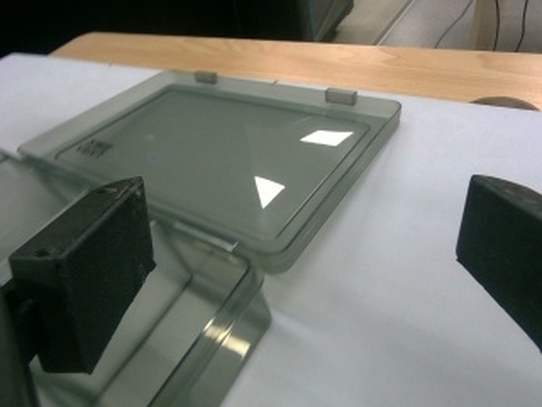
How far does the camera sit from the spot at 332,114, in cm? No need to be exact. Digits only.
24
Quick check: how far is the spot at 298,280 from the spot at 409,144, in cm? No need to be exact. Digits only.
10
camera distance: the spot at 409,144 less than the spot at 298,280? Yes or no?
No.
